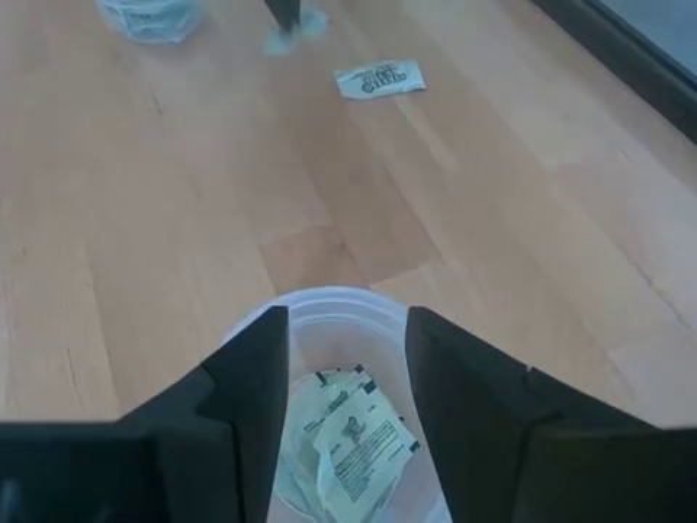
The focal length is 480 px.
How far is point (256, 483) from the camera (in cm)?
7.2
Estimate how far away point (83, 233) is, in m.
0.278
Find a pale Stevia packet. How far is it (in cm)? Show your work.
Position in the image: (384, 79)
Opposite edges: (339, 85), (419, 73)
Span in pixels = √((419 - 339)² + (85 - 73)²) = 81 px
Real span ≈ 6.0 cm
Distance from the camera = focal length · real span / span in pixels = 480 · 6.0 / 81 = 35.6 cm
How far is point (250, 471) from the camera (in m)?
0.066
